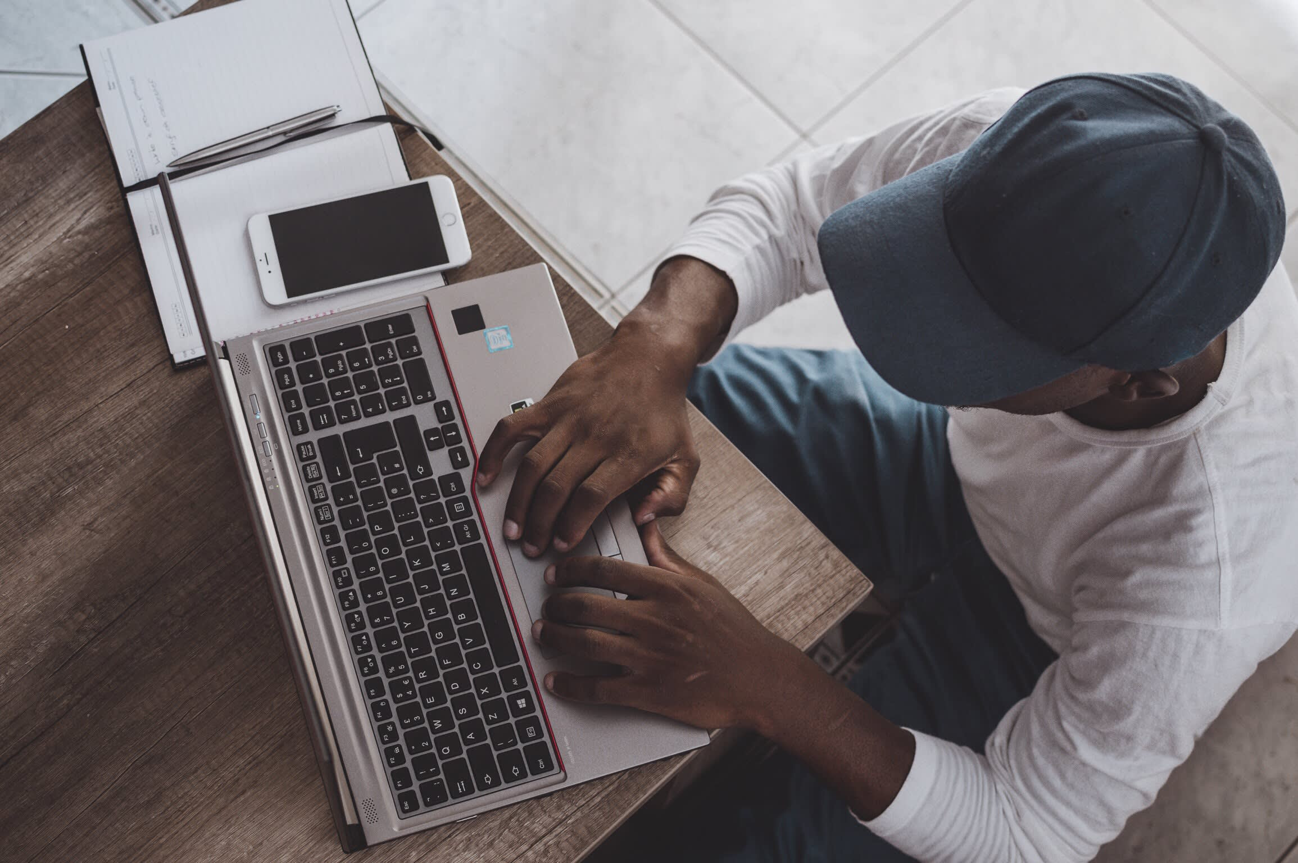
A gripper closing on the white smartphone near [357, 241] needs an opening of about 0.066 m.
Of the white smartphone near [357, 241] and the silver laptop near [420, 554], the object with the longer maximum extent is the silver laptop.
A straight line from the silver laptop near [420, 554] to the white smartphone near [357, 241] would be 0.250 m long.
